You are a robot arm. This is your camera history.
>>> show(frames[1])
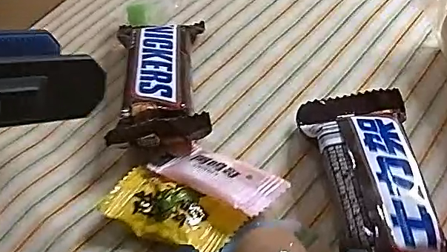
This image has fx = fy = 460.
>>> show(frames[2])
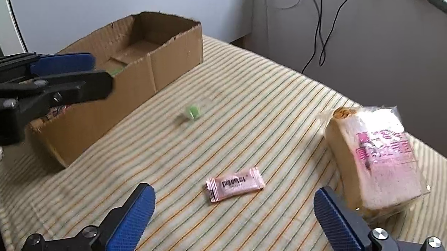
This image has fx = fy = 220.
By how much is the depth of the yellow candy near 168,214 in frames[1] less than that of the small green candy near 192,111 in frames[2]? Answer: 90 mm
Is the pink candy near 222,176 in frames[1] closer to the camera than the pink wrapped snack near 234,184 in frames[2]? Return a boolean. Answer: true
